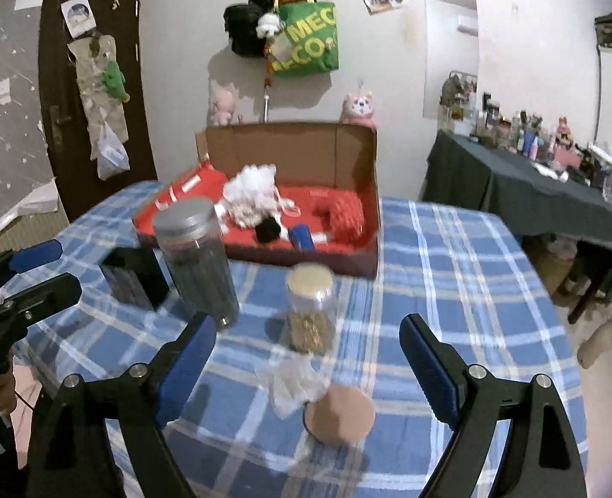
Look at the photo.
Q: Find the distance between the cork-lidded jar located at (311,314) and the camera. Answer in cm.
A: I'd estimate 19.9 centimeters.
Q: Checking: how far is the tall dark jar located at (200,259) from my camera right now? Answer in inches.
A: That's 8.0 inches.
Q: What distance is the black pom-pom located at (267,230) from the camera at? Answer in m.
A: I'd estimate 0.361 meters.
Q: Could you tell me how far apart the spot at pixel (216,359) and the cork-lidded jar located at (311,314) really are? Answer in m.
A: Roughly 0.108 meters.
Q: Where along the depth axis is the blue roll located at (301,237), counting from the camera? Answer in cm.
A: I'd estimate 35.8 centimeters.
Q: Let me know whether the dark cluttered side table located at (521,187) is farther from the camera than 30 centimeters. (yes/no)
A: Yes.
